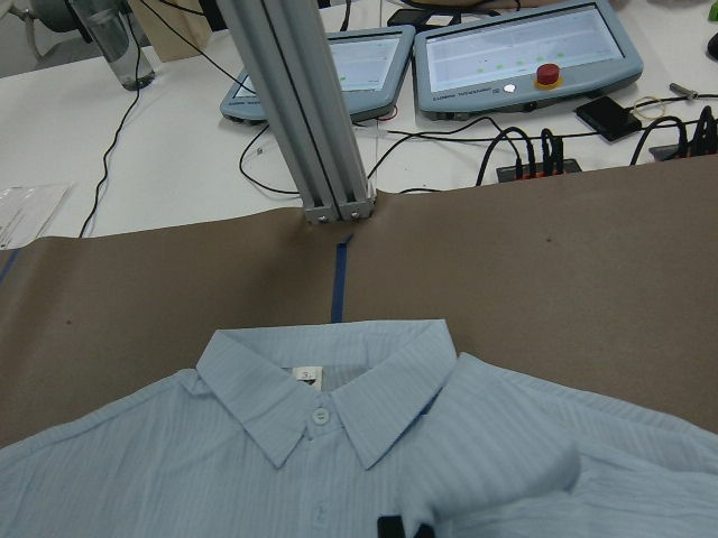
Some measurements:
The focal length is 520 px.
Prompt: In this picture, how far from the camera is the spot at (285,454)?
Response: about 14.9 inches

Prompt: please estimate depth for the spot at (90,279)
Response: about 21.6 inches

Prompt: From where this photo was taken, how far away is the spot at (300,306)?
Response: about 18.3 inches

